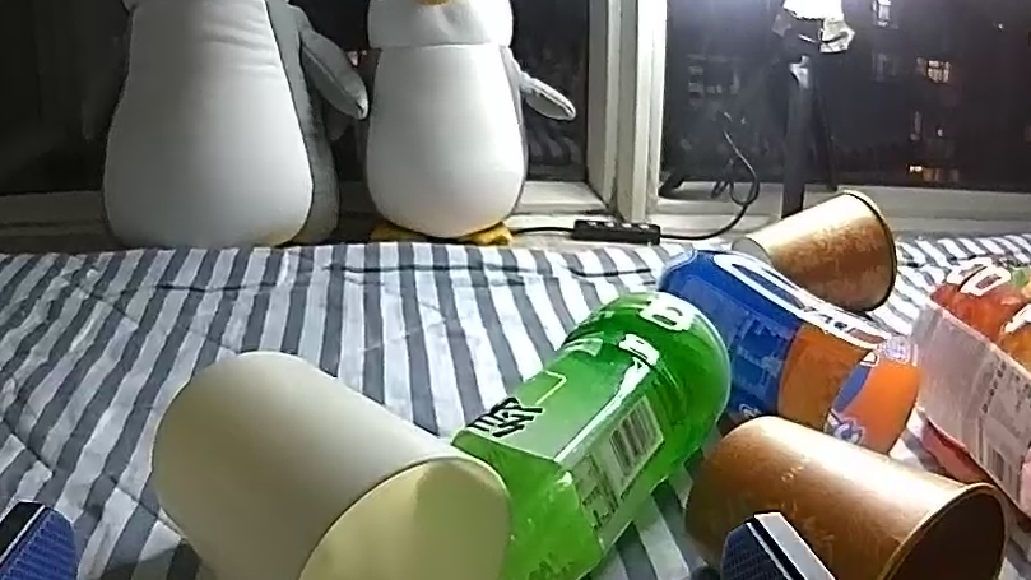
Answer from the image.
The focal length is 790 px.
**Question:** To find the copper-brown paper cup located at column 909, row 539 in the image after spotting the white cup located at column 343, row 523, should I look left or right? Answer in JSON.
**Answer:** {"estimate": "right"}

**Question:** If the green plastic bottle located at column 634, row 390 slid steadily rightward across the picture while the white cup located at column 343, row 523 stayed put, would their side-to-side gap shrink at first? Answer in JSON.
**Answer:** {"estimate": "no"}

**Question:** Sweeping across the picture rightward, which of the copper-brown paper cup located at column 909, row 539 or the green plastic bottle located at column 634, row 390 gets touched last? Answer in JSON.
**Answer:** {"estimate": "the copper-brown paper cup"}

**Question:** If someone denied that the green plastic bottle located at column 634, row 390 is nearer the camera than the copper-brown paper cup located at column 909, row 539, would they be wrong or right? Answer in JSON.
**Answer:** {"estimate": "right"}

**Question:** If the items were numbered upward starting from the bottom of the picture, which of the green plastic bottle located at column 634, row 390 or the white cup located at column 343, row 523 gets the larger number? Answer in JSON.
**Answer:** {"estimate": "the green plastic bottle"}

